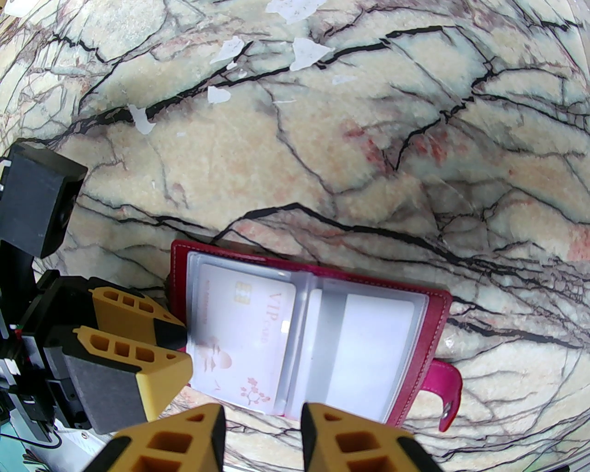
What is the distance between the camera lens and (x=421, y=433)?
151mm

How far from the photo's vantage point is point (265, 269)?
0.515 feet

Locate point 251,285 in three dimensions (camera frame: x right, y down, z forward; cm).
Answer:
(-0.8, 2.4, 16.0)

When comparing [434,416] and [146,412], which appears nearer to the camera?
[146,412]

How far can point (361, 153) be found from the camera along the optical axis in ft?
0.471

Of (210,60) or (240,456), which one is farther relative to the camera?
(240,456)

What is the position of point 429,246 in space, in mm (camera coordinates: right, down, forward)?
(82, 4, 139)

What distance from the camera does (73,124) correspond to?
0.660 ft

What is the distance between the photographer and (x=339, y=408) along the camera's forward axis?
15.6 cm

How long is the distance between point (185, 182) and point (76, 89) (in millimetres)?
147

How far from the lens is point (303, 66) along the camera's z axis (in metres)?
0.145

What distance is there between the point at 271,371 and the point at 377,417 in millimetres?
71

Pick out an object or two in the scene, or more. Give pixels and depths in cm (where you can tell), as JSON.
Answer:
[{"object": "dark red leather-look card holder", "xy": [433, 318], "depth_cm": 13.6}, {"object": "veined marble table", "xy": [295, 138], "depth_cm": 15.3}, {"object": "clear sleeve", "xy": [332, 299]}, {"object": "pale VIP credit card", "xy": [249, 332], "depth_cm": 16.5}]

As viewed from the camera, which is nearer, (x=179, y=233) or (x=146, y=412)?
(x=146, y=412)

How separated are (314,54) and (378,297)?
0.428 ft

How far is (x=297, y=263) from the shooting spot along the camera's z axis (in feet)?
0.520

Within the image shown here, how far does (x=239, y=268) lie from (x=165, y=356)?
60mm

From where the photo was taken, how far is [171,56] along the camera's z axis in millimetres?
167
